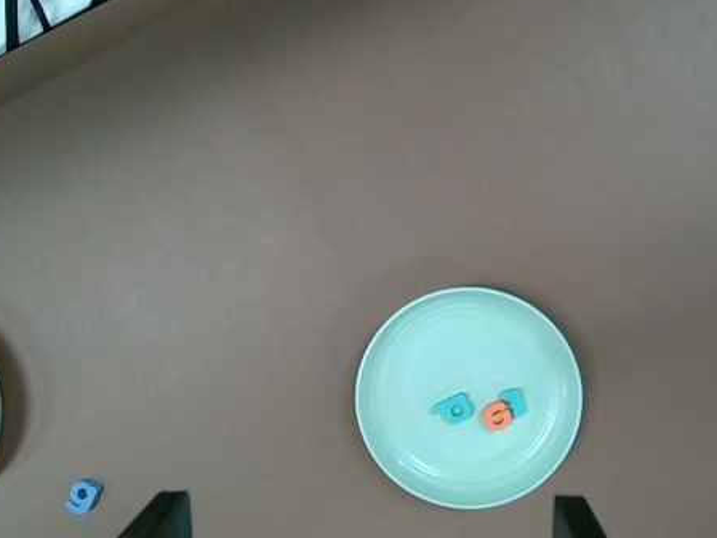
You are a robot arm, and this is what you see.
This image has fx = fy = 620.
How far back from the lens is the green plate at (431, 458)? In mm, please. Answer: I'd say 562 mm.
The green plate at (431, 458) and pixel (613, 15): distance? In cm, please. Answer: 42.8 cm or so.
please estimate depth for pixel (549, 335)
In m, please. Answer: I'd say 0.531 m.
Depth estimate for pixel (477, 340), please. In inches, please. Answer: That's 21.7 in.
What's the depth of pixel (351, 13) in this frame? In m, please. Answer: It's 0.559 m away.
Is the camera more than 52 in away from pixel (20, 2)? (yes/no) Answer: No.
